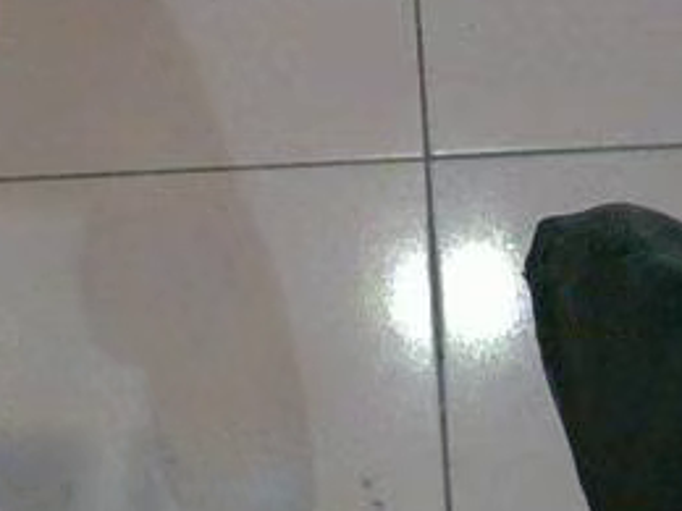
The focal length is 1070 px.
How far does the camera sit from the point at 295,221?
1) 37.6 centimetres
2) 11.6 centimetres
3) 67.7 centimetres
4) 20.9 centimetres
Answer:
3) 67.7 centimetres
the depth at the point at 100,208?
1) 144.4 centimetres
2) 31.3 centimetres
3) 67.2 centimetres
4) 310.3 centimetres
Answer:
3) 67.2 centimetres
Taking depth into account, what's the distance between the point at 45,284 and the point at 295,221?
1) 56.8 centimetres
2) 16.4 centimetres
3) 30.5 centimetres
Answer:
2) 16.4 centimetres
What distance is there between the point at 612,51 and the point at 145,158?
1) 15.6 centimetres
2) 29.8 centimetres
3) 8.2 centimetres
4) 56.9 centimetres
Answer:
2) 29.8 centimetres
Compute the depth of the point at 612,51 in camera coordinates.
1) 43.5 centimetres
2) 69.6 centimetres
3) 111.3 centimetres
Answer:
2) 69.6 centimetres
